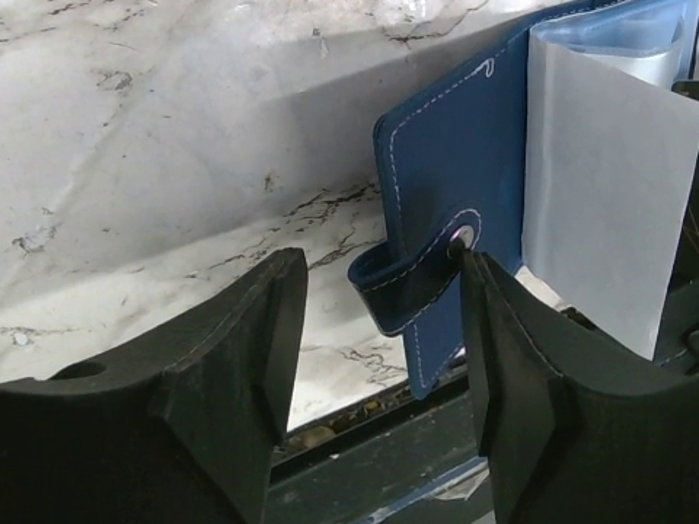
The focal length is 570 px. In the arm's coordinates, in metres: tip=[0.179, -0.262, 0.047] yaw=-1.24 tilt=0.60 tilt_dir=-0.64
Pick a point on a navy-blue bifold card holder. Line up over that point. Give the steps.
Navy-blue bifold card holder: at (450, 147)
Going straight down, the gripper lands at: (382, 264)
Error right in the image ~ 0.030 m
Error up in the image ~ 0.019 m
Image right, in the arm's axes = (cos(yaw), sin(yaw)) = (cos(-1.24), sin(-1.24)) = (0.325, -0.946)
Image up, in the arm's axes = (-sin(yaw), cos(yaw)) = (0.946, 0.325)
Move = error right * image right + error up * image up = 0.030 * (0.325, -0.946) + 0.019 * (0.946, 0.325) = (0.028, -0.022) m
Goal = tip + move = (0.179, -0.262) + (0.028, -0.022) = (0.207, -0.284) m
Distance to move = sqrt(0.028**2 + (-0.022)**2) = 0.036 m
Lined up already (within 0.02 m)? 0.036 >= 0.02, so no
